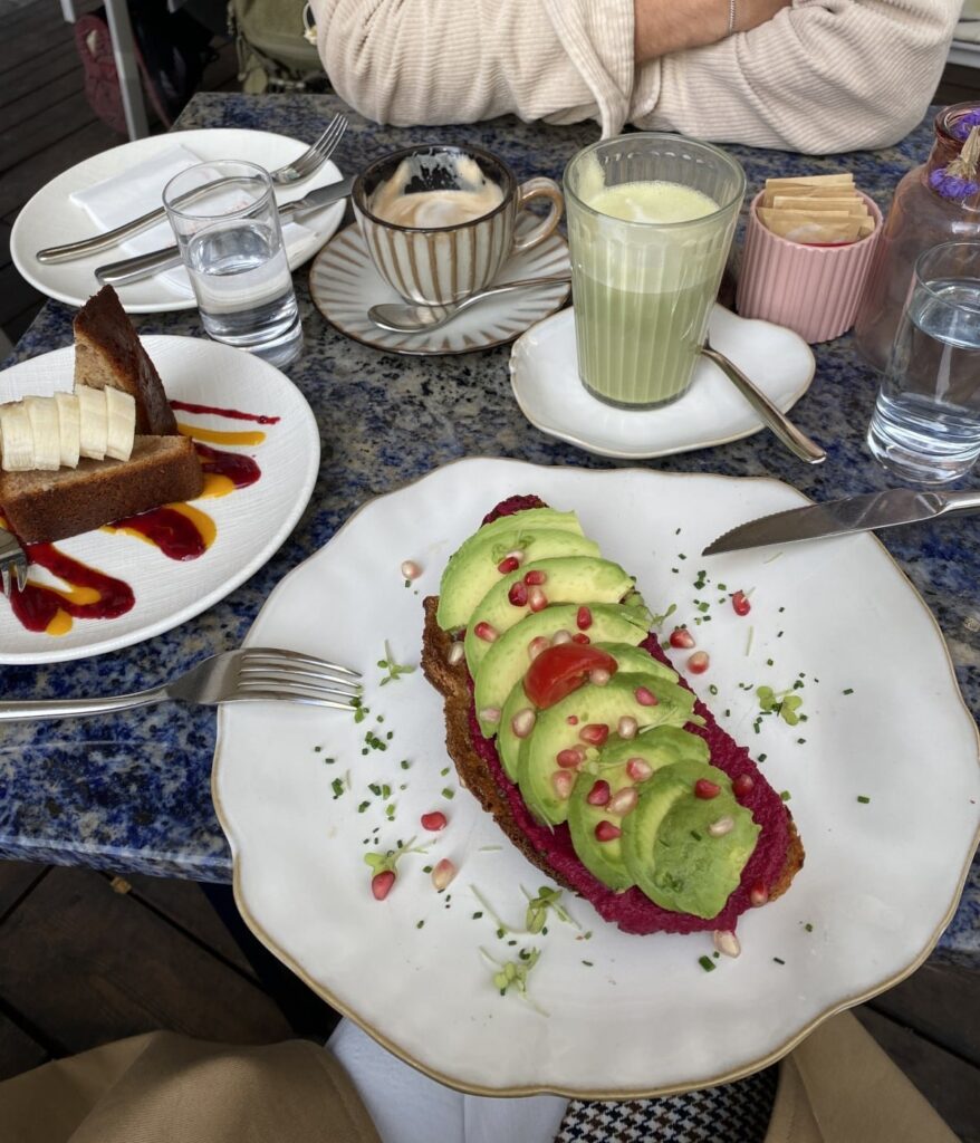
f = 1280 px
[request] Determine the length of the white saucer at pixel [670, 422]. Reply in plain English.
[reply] In the real world, the longest dimension of the white saucer at pixel [670, 422] is about 0.138 m.
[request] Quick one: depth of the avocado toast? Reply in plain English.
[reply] In this image, the depth of the avocado toast is roughly 0.448 m.
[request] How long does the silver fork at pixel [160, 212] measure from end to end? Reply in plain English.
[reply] The length of the silver fork at pixel [160, 212] is about 0.191 m.
